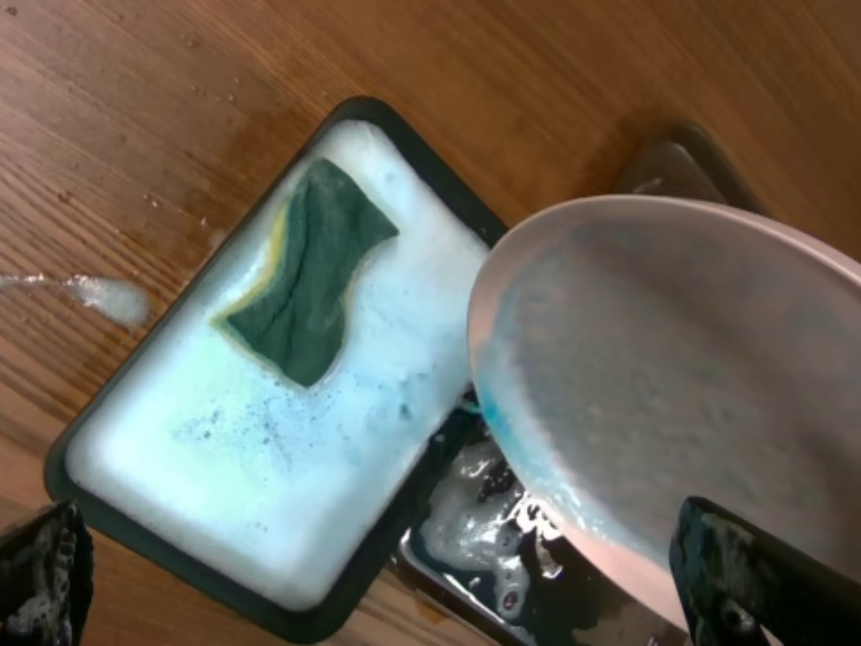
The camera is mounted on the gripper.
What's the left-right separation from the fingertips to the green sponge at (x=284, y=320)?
Left by 5.8 cm
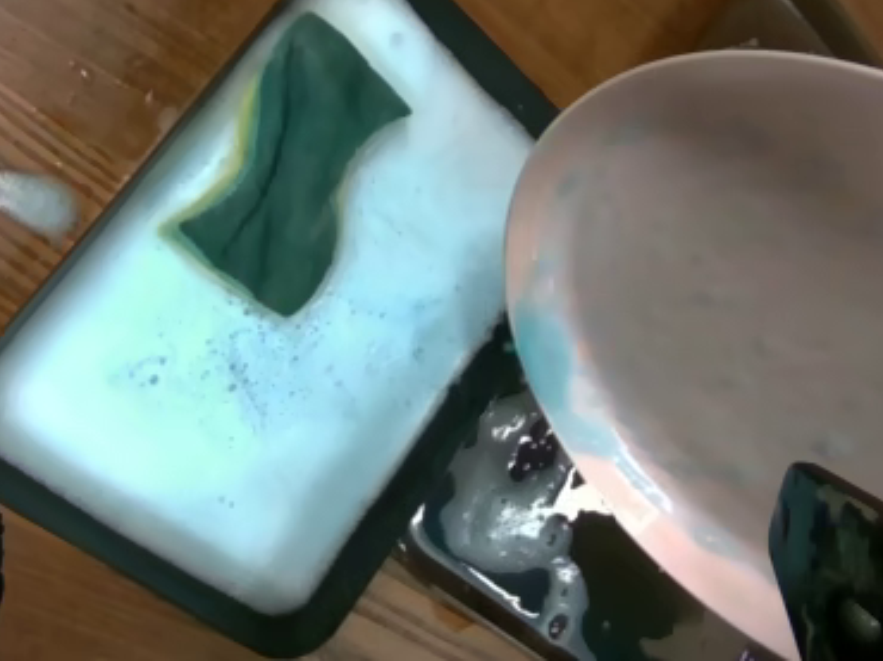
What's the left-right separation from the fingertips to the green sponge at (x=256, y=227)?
Left by 5.8 cm
